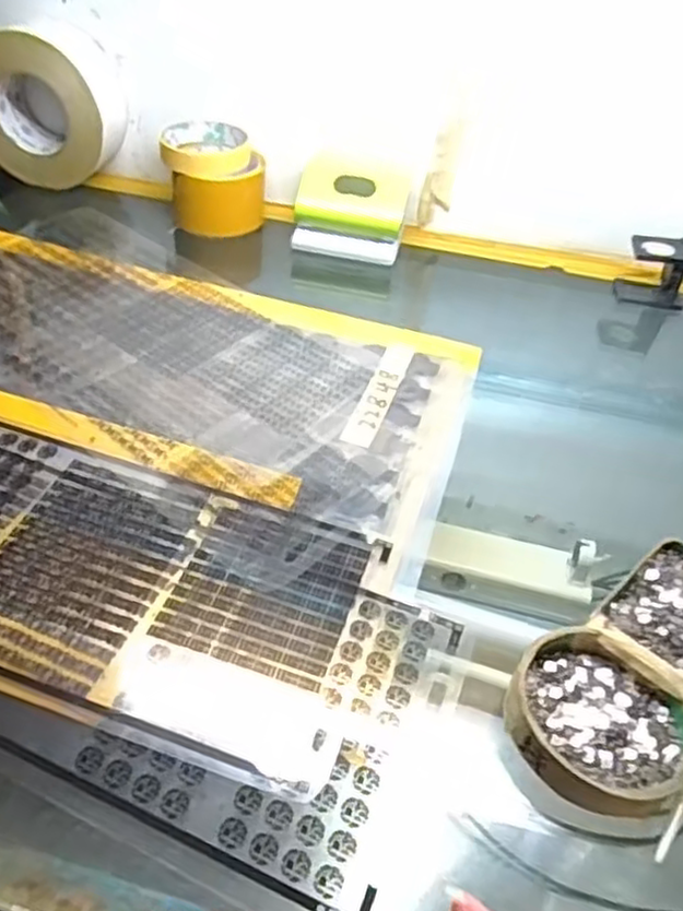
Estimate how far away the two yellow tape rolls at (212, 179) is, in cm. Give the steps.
Endpoints: (214, 121), (214, 238)
Real size ~ 11.2 cm
Apparent size = 238 - 121 = 117 px
Focal length ~ 740 px
Distance = focal length * real size / apparent size = 740 * 11.2 / 117 = 70.8 cm
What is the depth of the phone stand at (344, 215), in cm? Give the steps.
Endpoints: (295, 195), (405, 215)
Real size ~ 10.3 cm
Apparent size = sqrt((405 - 295)**2 + (215 - 195)**2) = 112 px
Distance = focal length * real size / apparent size = 740 * 10.3 / 112 = 68.1 cm
